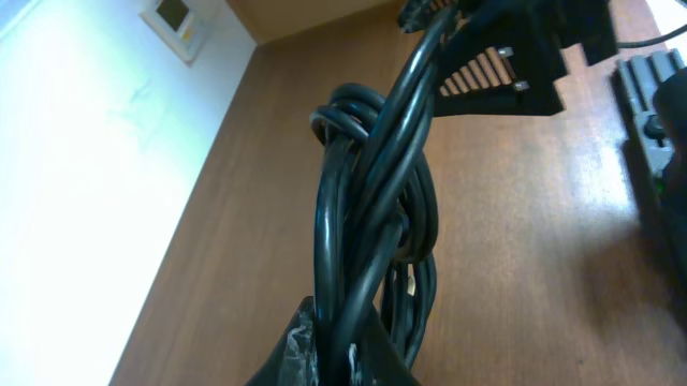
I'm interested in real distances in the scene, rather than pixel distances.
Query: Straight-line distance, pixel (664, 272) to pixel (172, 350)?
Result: 25.1 in
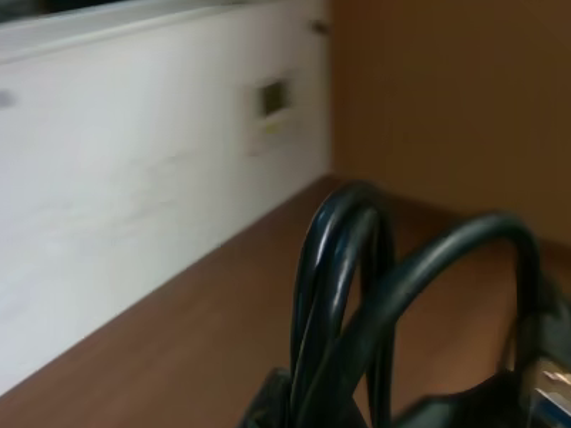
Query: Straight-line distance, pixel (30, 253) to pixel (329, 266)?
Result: 22.2 in
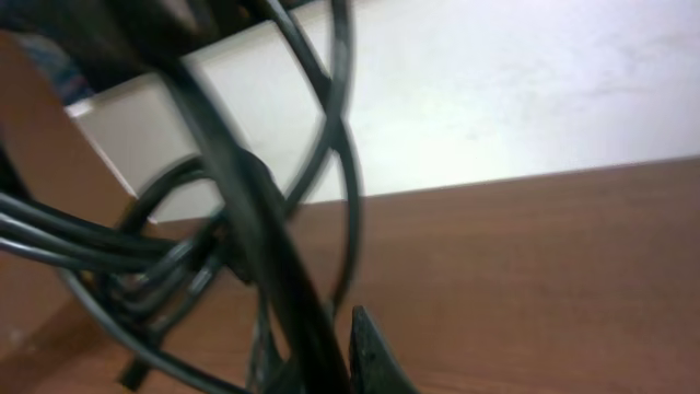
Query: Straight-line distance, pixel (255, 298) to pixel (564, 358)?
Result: 18.4 in
